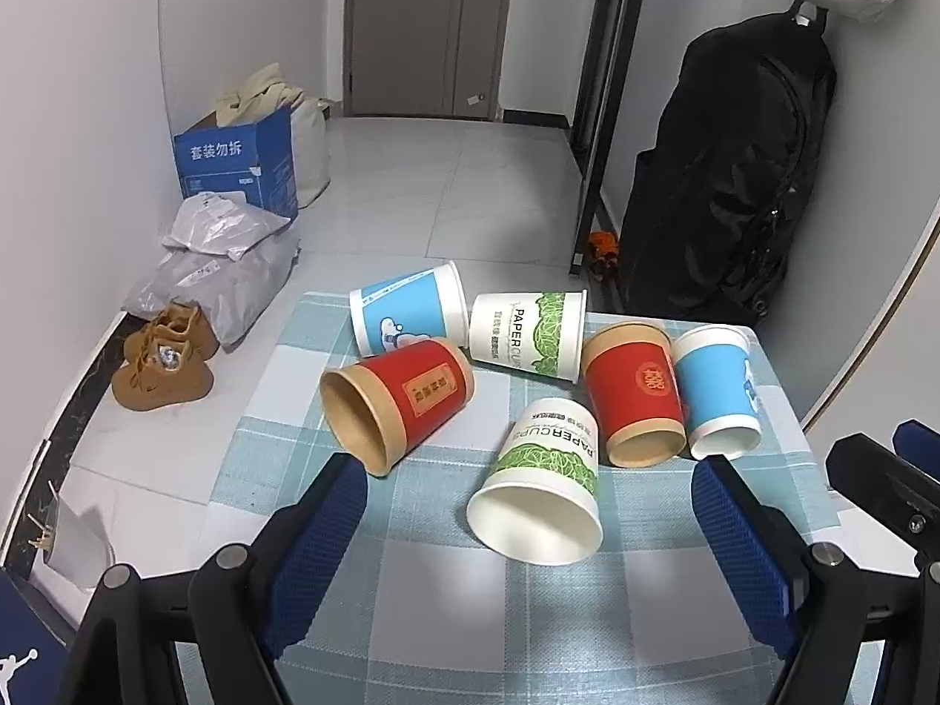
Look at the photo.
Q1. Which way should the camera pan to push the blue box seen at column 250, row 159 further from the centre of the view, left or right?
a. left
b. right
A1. b

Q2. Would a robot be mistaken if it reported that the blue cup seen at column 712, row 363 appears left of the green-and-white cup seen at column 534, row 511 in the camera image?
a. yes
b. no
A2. a

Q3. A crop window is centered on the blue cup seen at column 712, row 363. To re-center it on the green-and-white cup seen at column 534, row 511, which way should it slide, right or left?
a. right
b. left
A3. b

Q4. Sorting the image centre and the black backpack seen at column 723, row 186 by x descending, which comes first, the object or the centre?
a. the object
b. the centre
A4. a

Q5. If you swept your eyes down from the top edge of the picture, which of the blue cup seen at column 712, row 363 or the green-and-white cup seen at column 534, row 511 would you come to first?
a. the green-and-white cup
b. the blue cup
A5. b

